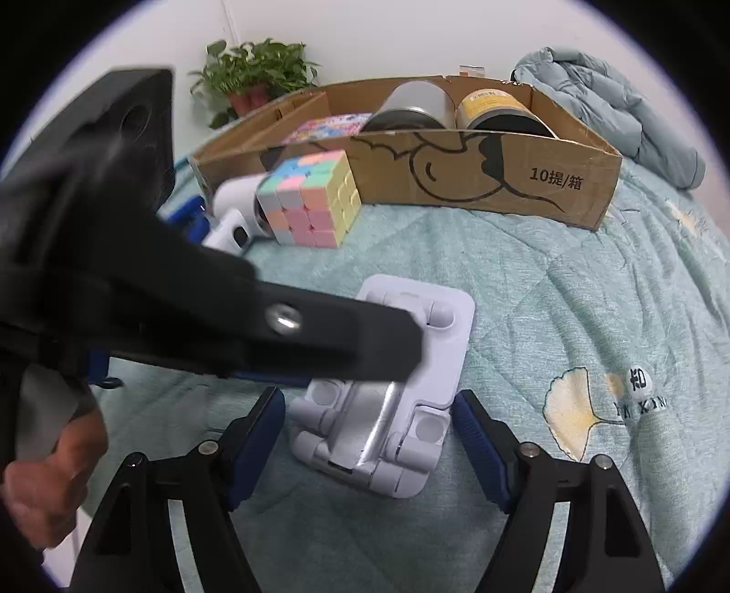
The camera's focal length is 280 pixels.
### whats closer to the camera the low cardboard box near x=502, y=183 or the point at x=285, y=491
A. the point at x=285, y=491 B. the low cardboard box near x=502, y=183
A

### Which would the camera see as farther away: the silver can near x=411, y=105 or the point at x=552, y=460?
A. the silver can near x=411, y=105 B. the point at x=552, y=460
A

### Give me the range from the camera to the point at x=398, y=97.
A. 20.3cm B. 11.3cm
A

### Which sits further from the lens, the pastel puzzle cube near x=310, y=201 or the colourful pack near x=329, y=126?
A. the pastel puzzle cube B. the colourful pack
B

